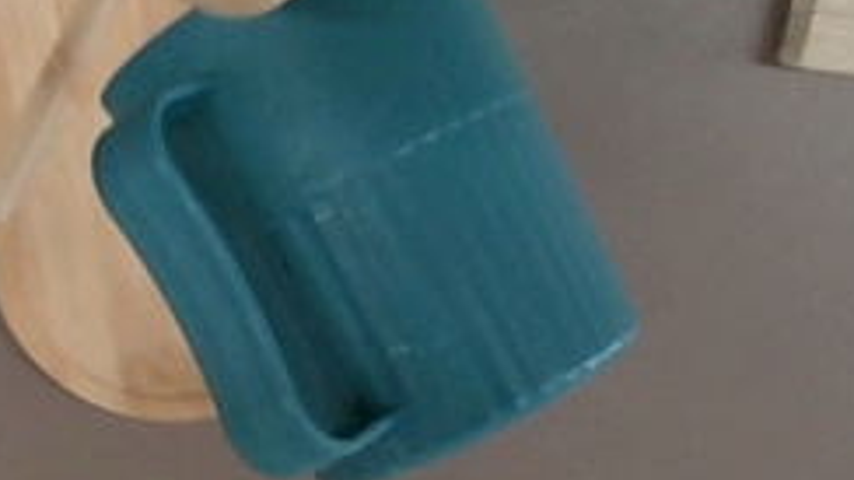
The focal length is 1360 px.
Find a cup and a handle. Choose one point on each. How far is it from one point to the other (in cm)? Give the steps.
Cup: pixel (334, 169), depth ≈ 24.9 cm
Handle: pixel (145, 187), depth ≈ 23.9 cm
Difference across the image ≈ 3.4 cm
Depth difference = 24.9 − 23.9 = 1.0 cm
Straight-line distance = √(difference across the image² + depth difference²) = √(3.4² + 1.0²) = 3.5 cm
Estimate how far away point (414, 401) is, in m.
0.255
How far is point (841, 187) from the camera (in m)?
0.542
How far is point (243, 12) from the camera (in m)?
0.203
